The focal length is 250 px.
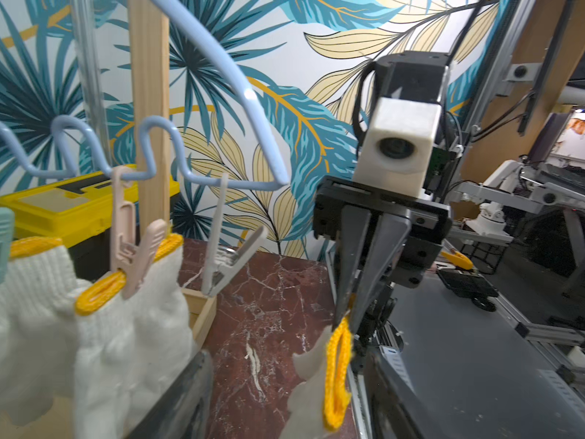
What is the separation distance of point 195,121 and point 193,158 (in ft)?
0.328

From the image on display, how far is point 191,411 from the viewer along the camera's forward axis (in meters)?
0.075

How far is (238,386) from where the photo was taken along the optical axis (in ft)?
1.383

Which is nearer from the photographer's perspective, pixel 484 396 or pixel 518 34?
pixel 484 396

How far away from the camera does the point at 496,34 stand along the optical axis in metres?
0.610

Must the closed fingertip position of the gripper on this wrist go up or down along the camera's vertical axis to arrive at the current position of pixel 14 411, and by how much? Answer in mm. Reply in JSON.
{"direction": "down", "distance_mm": 112}

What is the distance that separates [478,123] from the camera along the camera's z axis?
66.4 cm

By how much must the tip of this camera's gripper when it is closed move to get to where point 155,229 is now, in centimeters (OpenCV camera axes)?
(-7.6, -4.5, 4.3)

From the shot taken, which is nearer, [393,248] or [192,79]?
[393,248]

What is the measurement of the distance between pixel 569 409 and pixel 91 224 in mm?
1014

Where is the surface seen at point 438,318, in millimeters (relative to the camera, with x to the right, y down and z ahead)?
(390, 249, 669)

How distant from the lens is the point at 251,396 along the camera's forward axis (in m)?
0.412

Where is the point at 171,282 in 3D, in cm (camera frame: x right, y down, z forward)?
(-9.7, 4.7, 19.4)

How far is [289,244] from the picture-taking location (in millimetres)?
854

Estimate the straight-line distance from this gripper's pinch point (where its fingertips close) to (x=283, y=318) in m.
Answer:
0.504

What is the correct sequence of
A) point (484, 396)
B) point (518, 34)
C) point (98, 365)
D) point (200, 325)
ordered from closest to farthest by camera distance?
point (98, 365), point (200, 325), point (484, 396), point (518, 34)

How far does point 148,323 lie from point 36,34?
0.705 metres

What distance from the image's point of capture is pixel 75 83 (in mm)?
618

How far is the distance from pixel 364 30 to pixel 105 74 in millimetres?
687

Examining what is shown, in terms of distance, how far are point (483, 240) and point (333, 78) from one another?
1.094 meters

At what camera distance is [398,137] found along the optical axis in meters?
0.123

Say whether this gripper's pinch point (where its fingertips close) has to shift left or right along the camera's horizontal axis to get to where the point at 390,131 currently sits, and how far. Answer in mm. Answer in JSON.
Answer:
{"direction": "right", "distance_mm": 50}

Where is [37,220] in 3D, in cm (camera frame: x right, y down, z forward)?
(-45.0, 0.1, 42.0)

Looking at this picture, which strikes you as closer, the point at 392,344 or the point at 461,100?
the point at 392,344

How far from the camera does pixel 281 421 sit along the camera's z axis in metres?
0.389

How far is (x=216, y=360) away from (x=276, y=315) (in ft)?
0.540

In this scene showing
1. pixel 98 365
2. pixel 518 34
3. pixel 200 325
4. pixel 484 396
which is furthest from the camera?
pixel 518 34
